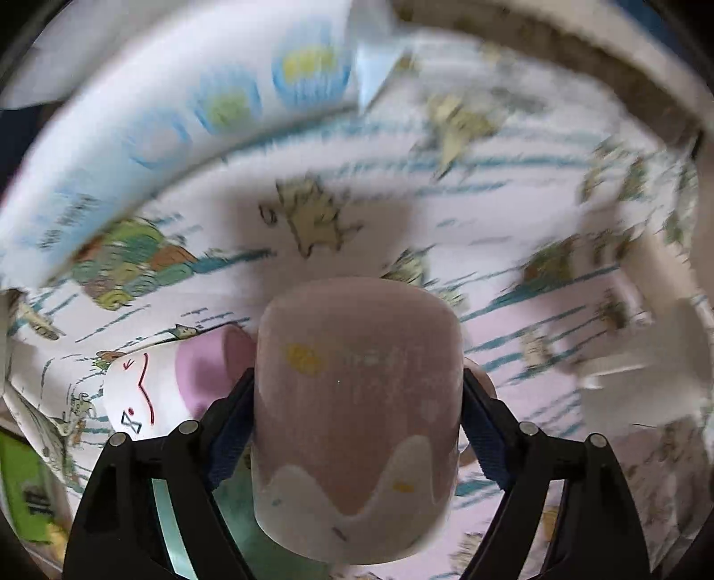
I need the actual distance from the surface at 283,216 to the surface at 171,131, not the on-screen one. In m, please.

0.07 m

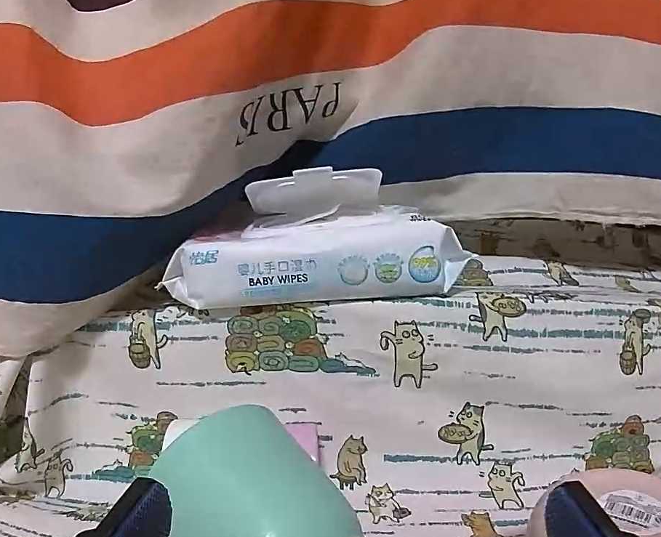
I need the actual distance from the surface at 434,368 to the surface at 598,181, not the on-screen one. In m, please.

0.24 m

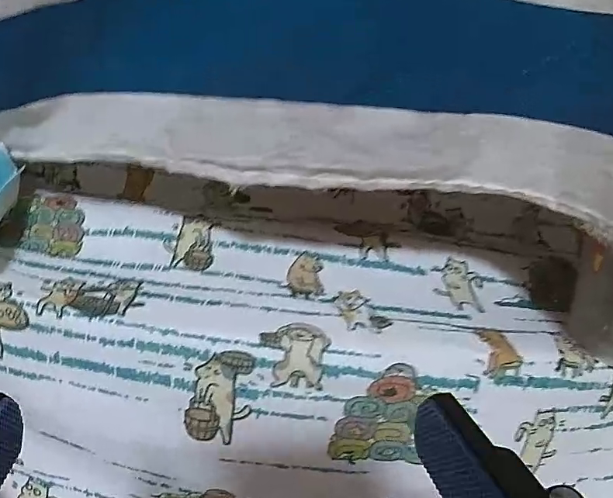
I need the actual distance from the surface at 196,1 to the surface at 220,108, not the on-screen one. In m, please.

0.06 m

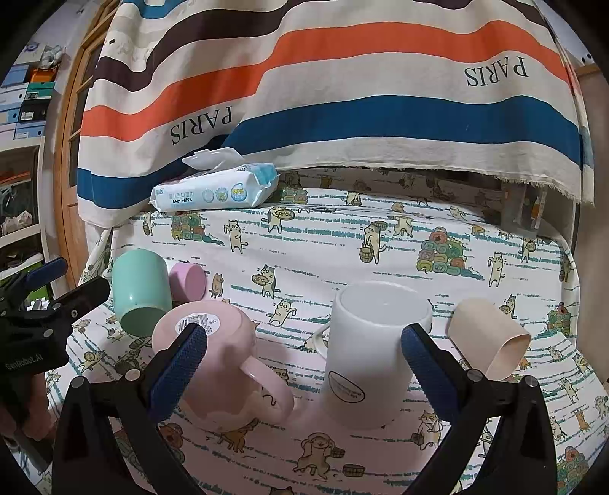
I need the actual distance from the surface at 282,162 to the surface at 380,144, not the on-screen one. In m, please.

0.17 m

